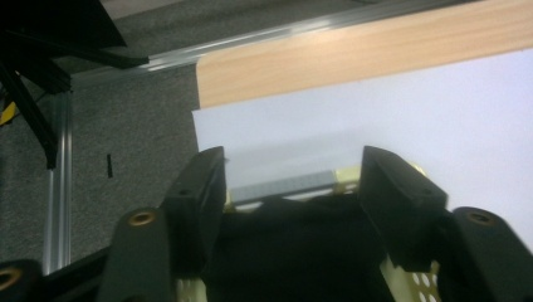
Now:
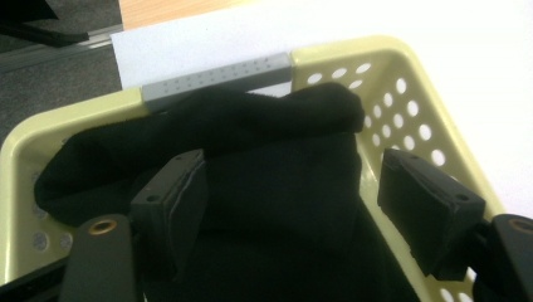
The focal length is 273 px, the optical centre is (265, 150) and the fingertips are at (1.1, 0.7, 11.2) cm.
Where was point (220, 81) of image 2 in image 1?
[284, 191]
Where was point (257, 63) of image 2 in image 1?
[310, 178]
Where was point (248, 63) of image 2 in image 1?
[303, 178]
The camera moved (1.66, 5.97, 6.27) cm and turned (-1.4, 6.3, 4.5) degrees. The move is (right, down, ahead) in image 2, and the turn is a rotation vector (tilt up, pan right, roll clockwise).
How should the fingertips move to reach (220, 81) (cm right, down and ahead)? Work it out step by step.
Match in image 1: (284, 191)
Lens distortion: small
Corrected for the turn = (284, 191) rotated by (1.4, -6.3, -4.5) degrees = (257, 184)
Shift in y = 184 - 81 = 103 px
Pixels from centre = 184 - 150 = 34 px
Depth = (focal length · move down - pixels from centre · move ahead) / shift = (273 · 5.97 - 34 · 6.27) / 103 = (1629.81 - 213.18) / 103 = 1416.63 / 103 = 13.8 cm
Right of the camera = (x - centre x) · depth / focal length = (220 - 265) · 13.8 / 273 = -2.3 cm
Down from the camera = (y - centre y) · depth / focal length = (81 - 150) · 13.8 / 273 = -3.5 cm
Offset = (right, down, depth) - fingertips = (-2.3, -3.5, 13.8) - (1.1, 0.7, 11.2) = (-3.4, -4.2, 2.6) cm
Between the fingers? no
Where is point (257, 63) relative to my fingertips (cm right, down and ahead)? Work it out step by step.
Match in image 1: (310, 178)
Lens distortion: small
Corrected for the turn = (310, 178) rotated by (1.4, -6.3, -4.5) degrees = (281, 169)
Shift in y = 169 - 63 = 106 px
Pixels from centre = 169 - 150 = 19 px
Depth = (focal length · move down - pixels from centre · move ahead) / shift = (273 · 5.97 - 19 · 6.27) / 106 = (1629.81 - 119.13) / 106 = 1510.68 / 106 = 14.3 cm
Right of the camera = (x - centre x) · depth / focal length = (257 - 265) · 14.3 / 273 = -0.4 cm
Down from the camera = (y - centre y) · depth / focal length = (63 - 150) · 14.3 / 273 = -4.6 cm
Offset = (right, down, depth) - fingertips = (-0.4, -4.6, 14.3) - (1.1, 0.7, 11.2) = (-1.5, -5.3, 3.1) cm
Between the fingers? no
